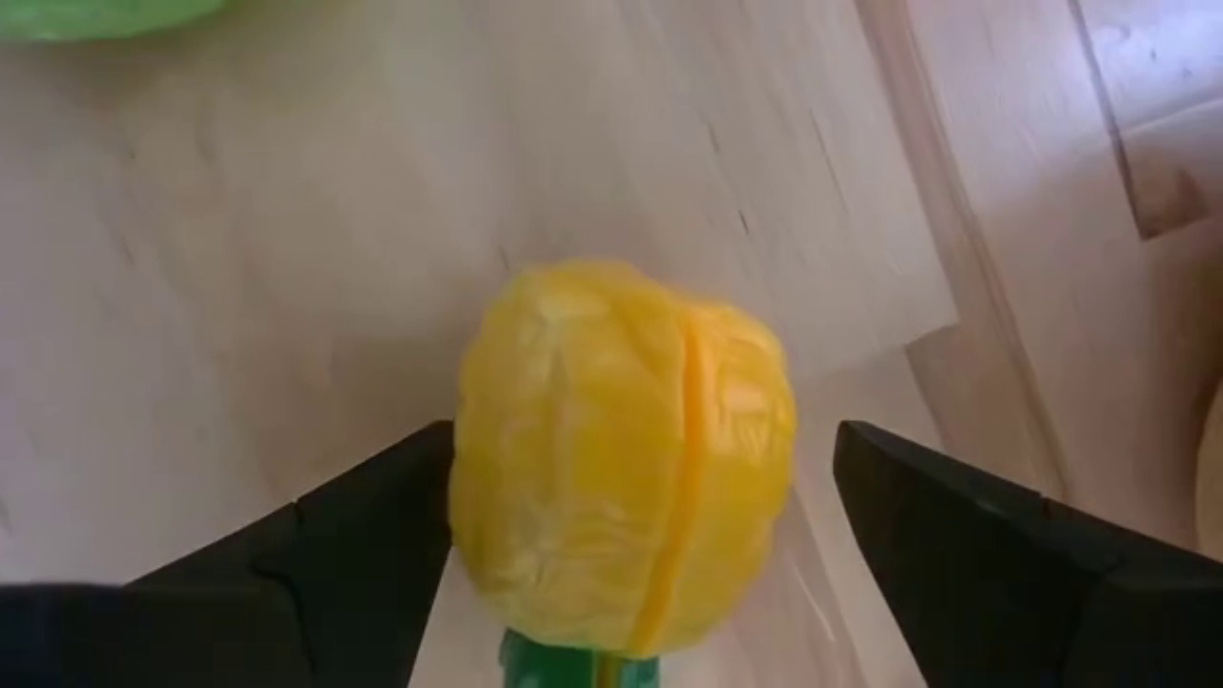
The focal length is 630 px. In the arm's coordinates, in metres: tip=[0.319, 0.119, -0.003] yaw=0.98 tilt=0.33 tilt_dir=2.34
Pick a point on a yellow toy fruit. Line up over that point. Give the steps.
Yellow toy fruit: pixel (625, 421)
Where the gripper would land: (669, 448)
Offset right in the picture: about -0.010 m
Offset up in the picture: about 0.010 m
Picture right, in the arm's axes = (cos(yaw), sin(yaw)) = (cos(0.98), sin(0.98)) = (0.557, 0.830)
Picture up, in the arm's axes = (-sin(yaw), cos(yaw)) = (-0.830, 0.557)
Move = offset right * picture right + offset up * picture up = -0.010 * (0.557, 0.830) + 0.010 * (-0.830, 0.557) = (-0.014, -0.003) m
Target = tip + move = (0.319, 0.119) + (-0.014, -0.003) = (0.305, 0.116) m
Distance to move = sqrt((-0.014)^2 + (-0.003)^2) = 0.014 m
Lined up before the move (within 0.02 m)? 0.014 < 0.02, so yes
